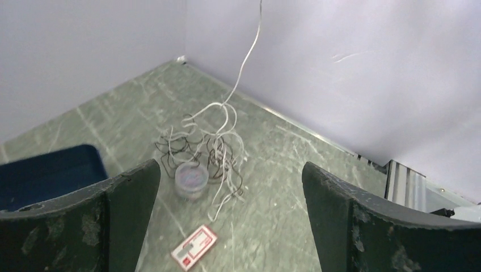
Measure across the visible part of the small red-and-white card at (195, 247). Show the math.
True span ≈ 3.8 cm
Endpoints: (186, 238), (203, 255)
Span in the image = √((203 − 186)² + (255 − 238)²) = 24 px
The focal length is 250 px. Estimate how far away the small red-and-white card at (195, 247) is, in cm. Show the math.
Distance = focal length × true span ÷ span in the image = 250 × 3.8 ÷ 24 = 39.6 cm
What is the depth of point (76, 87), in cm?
53.8
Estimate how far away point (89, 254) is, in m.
0.081
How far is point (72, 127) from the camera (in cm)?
51.6
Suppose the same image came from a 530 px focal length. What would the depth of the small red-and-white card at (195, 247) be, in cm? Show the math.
Distance = focal length × true span ÷ span in the image = 530 × 3.8 ÷ 24 = 83.9 cm
